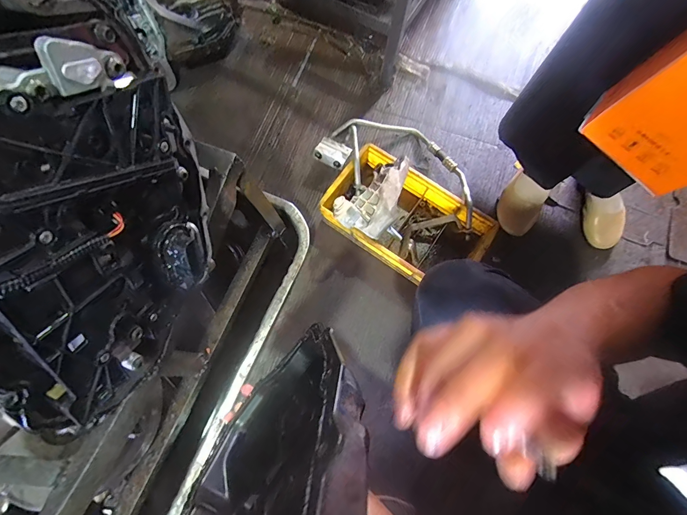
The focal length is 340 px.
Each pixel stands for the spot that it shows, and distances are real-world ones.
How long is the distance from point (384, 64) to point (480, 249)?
0.540 m

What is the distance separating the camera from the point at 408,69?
944mm

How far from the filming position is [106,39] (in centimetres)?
23.2

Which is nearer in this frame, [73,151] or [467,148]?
[73,151]

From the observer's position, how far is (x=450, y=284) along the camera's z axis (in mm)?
409

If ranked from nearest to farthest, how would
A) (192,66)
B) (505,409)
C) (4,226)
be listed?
1. (505,409)
2. (4,226)
3. (192,66)

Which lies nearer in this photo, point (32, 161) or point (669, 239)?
point (32, 161)

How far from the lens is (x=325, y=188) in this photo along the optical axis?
2.772 feet

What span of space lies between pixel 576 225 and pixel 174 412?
3.008 feet

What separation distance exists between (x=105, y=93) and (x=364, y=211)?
53.3cm

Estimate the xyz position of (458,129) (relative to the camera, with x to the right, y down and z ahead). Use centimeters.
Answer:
(29.3, -32.5, 87.6)

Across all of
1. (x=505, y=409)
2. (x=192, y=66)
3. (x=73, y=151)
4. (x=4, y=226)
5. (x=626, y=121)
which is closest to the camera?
(x=505, y=409)

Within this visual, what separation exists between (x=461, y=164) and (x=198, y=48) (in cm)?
74.2

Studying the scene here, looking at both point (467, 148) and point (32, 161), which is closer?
point (32, 161)

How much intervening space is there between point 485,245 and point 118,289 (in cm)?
65.0

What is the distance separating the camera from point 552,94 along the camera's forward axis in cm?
62.1

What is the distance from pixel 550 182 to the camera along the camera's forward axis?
0.771m

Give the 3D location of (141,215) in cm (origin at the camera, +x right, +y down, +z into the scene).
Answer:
(-17.1, -3.6, 29.1)

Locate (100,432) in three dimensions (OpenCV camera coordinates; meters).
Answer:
(-0.285, 0.205, 0.403)

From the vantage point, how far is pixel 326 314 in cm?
77.8

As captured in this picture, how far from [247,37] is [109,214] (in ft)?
3.125

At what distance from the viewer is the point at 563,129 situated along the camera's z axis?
672 millimetres

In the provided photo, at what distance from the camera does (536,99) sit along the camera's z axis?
2.117ft
